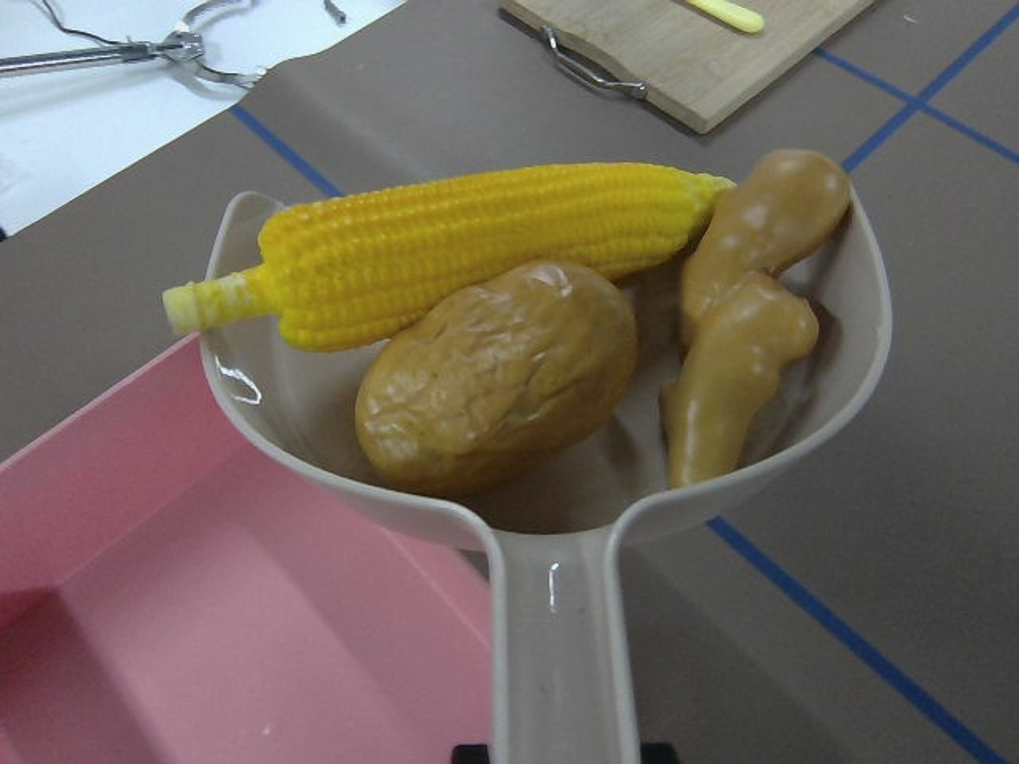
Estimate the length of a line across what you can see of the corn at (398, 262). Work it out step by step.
Real size ≈ 16.3 cm
Edges: (164, 305), (712, 205)
Size in the image = √((712 - 164)² + (305 - 205)²) = 557 px
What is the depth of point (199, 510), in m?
0.439
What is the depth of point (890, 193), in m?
0.552
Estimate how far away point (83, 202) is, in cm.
56.8
